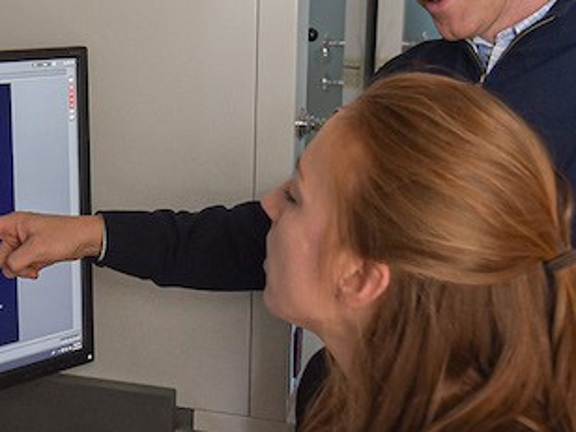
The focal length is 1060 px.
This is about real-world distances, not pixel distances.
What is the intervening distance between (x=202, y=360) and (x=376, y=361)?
0.61 m

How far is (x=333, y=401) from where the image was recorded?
108 cm

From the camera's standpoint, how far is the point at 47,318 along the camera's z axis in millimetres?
1453

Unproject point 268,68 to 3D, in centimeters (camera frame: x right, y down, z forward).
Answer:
(-3, -20, 145)

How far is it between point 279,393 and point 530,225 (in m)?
0.69

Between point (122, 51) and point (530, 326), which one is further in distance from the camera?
point (122, 51)

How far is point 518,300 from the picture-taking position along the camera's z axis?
920 millimetres

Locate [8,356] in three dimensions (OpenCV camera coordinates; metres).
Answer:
(-0.38, 0.19, 1.42)

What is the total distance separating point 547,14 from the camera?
1308 millimetres

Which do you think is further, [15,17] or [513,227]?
[15,17]

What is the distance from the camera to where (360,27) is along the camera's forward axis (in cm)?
338

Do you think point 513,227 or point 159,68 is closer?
point 513,227

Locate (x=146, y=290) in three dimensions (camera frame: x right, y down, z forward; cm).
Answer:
(-21, 11, 155)

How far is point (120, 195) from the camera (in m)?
1.54

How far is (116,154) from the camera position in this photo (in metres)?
1.52

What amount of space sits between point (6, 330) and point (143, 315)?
22 cm

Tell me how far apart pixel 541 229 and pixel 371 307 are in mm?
167

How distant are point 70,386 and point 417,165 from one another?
0.82 meters

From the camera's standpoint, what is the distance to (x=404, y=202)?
913mm

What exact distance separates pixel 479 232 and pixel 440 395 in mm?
147

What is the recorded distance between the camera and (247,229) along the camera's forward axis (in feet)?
4.67
